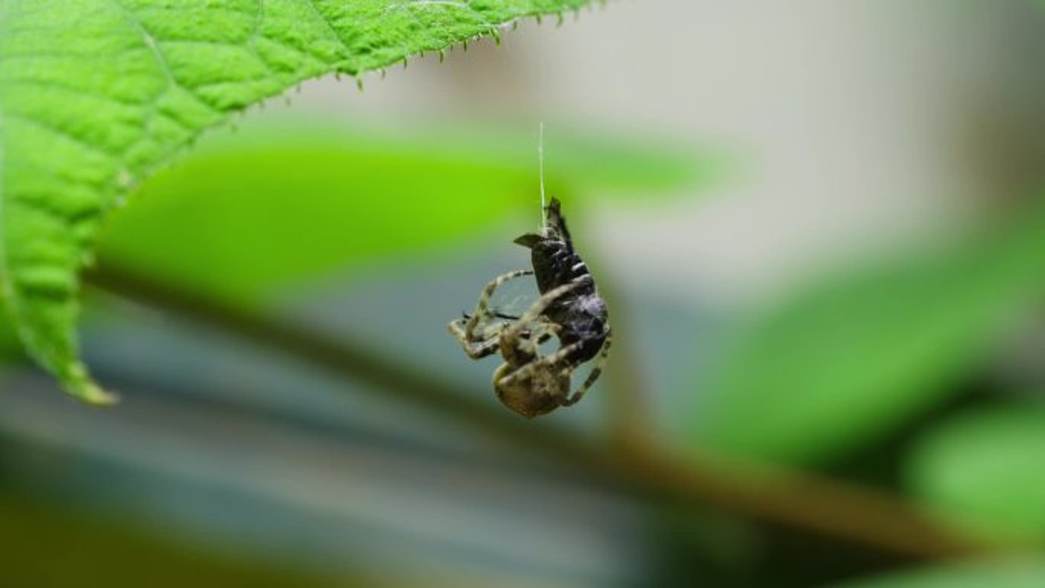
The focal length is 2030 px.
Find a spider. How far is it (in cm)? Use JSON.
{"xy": [541, 324], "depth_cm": 12.5}
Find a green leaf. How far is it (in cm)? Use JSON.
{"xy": [347, 199], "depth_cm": 15.8}
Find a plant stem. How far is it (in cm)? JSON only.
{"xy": [581, 451], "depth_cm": 16.1}
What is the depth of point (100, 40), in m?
0.092
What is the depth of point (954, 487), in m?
0.179
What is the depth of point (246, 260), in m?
0.160
